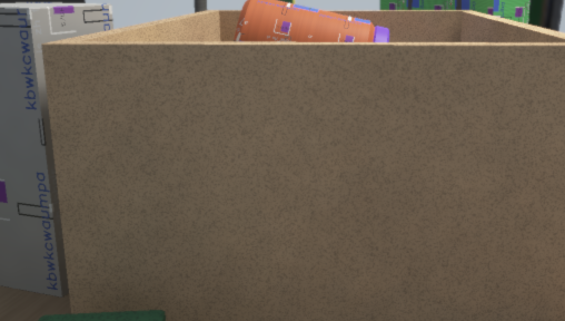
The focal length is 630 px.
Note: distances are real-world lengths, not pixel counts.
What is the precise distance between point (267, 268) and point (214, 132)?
3.29 inches

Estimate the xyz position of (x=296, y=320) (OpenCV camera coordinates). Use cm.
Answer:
(0.9, 9.3, 37.1)

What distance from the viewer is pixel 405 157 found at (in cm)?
33.8

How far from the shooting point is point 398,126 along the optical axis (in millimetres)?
333

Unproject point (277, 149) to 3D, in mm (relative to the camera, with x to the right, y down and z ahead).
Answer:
(-2, -6, 344)

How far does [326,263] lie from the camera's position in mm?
359

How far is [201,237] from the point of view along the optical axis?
36.3cm

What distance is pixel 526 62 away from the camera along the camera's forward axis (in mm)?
316

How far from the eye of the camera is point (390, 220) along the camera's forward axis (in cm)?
34.8

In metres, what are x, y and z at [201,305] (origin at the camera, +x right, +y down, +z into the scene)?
(-0.046, 0.084, 0.375)

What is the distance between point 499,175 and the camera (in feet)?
1.098

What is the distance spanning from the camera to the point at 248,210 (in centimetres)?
35.5

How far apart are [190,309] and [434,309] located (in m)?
0.141

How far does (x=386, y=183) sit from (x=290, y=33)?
0.272 metres

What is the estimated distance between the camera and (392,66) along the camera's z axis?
325 millimetres
